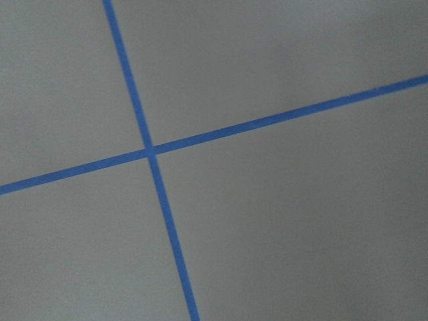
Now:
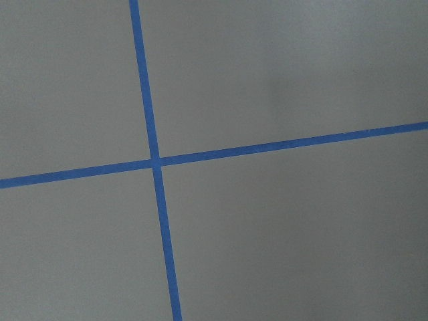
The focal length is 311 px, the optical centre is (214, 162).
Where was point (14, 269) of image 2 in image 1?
[55, 256]
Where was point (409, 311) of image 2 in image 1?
out of view
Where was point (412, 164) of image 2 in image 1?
out of view
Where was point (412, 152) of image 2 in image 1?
out of view
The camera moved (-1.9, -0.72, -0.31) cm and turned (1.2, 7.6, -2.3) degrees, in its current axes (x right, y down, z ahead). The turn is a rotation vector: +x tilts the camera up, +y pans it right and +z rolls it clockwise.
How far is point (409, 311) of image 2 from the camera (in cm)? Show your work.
In image 1: out of view, so can't triangulate
Estimated depth ≈ 39.4 cm
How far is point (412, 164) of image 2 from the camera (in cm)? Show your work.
In image 1: out of view, so can't triangulate
Estimated depth ≈ 40.0 cm
